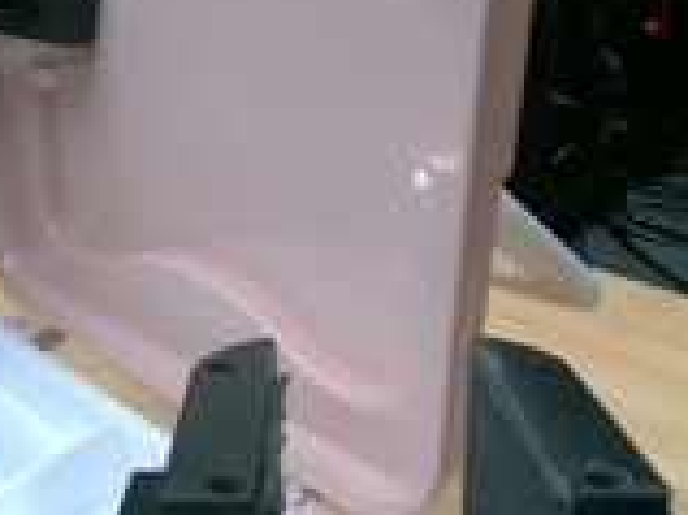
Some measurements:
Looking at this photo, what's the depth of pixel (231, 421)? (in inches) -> 3.3 in
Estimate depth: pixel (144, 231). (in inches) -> 12.0 in
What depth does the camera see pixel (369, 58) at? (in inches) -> 8.6 in
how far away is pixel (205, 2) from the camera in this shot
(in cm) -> 25.9 cm
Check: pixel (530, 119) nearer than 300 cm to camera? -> yep
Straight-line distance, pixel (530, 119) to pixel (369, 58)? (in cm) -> 156.4 cm
